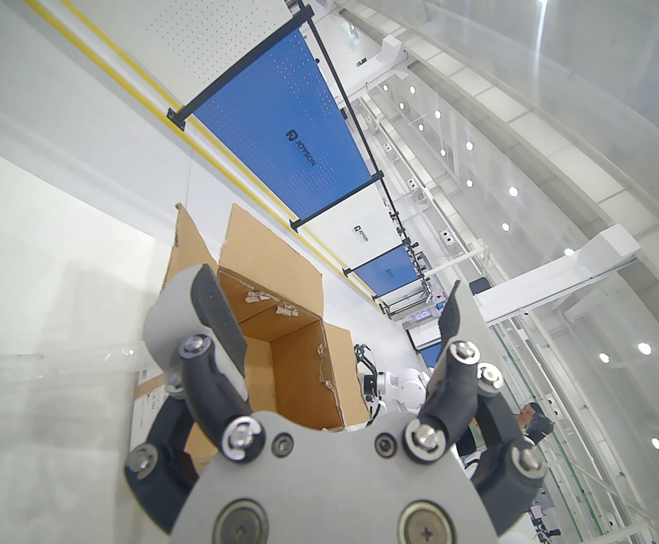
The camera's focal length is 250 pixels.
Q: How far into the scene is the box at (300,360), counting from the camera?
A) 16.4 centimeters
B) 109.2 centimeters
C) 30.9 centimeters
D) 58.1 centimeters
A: D
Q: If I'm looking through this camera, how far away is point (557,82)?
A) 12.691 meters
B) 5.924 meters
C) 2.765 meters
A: B
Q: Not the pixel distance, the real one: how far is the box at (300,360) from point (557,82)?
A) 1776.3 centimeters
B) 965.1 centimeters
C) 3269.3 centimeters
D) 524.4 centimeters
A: B
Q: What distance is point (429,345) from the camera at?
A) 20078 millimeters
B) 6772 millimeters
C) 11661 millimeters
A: B
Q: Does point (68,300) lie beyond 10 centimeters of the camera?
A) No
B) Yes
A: B
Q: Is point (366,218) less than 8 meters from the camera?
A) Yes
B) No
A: A
